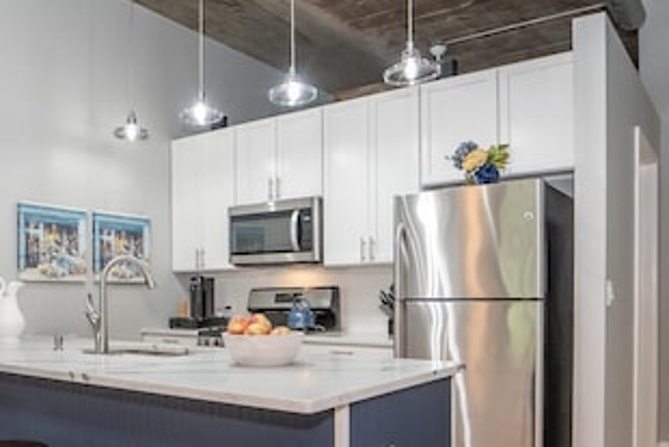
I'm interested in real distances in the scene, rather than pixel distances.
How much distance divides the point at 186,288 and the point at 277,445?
3340mm

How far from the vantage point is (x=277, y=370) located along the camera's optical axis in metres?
2.22

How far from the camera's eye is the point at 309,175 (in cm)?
444

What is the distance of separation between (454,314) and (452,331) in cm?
9

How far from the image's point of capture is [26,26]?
13.1 feet

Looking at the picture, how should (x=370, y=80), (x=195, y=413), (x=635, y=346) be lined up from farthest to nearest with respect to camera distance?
1. (x=370, y=80)
2. (x=635, y=346)
3. (x=195, y=413)

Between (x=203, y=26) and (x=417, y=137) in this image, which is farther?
(x=203, y=26)

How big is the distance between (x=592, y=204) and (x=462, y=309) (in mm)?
754

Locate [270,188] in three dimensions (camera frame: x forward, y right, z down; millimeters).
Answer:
(4568, -461, -232)

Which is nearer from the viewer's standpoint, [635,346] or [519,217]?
[519,217]

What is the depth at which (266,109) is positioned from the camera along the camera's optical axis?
6.02 m

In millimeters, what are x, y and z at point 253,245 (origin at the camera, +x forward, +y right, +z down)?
(4540, -581, 157)

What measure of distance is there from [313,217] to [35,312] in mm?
1906

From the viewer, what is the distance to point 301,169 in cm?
448

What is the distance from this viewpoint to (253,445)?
1929mm

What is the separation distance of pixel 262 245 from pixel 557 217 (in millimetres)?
1920

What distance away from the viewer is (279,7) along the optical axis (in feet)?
16.1

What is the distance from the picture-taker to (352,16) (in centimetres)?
506

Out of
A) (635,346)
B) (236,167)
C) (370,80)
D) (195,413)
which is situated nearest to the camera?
(195,413)

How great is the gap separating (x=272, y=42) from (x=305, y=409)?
4429 millimetres

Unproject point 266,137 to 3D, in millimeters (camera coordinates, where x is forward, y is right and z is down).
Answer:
(4631, -497, -596)

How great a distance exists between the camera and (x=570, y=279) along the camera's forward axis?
350 cm
